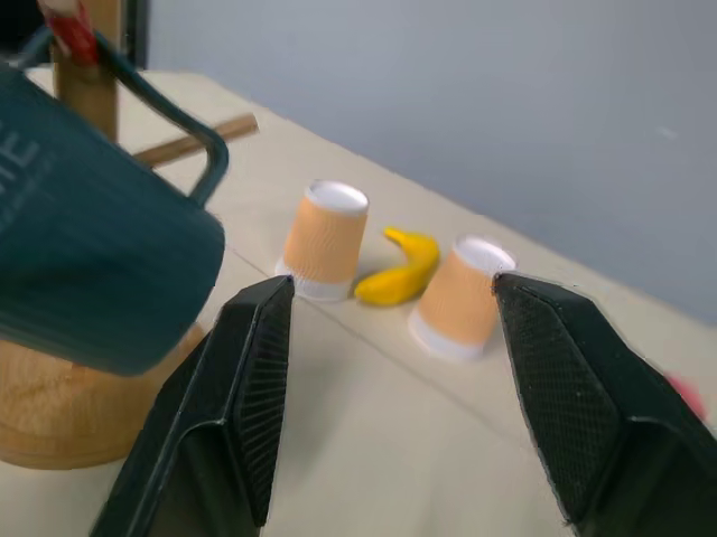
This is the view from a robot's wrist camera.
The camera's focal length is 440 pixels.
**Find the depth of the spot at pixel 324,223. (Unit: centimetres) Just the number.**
34.8

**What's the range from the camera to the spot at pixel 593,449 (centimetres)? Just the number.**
6.2

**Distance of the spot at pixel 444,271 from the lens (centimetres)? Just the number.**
35.3

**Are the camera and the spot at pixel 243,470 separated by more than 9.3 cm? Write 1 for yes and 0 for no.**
0

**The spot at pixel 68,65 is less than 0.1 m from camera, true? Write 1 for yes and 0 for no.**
0

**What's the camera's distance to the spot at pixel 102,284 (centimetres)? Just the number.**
14.0

